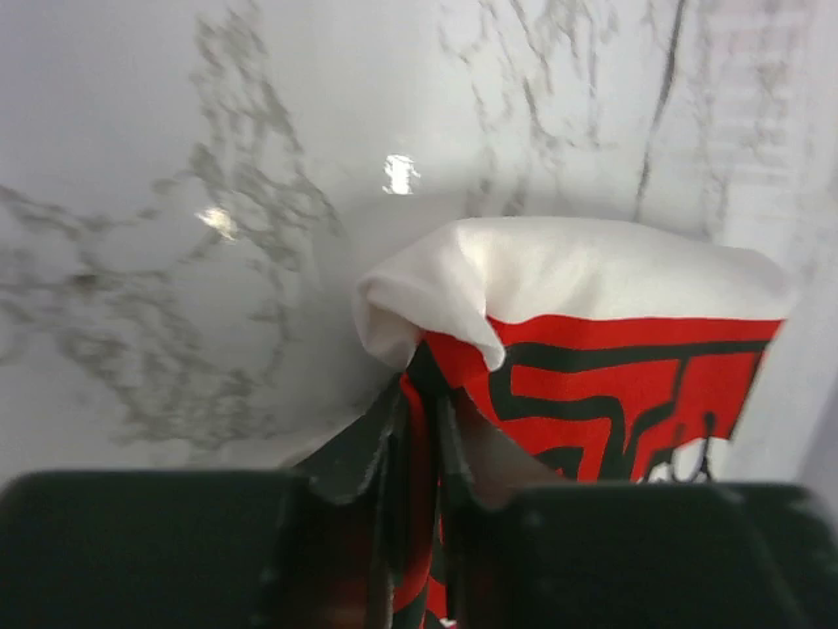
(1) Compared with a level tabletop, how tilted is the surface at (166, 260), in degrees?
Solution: 0 degrees.
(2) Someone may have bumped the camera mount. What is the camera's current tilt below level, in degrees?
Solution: 47 degrees.
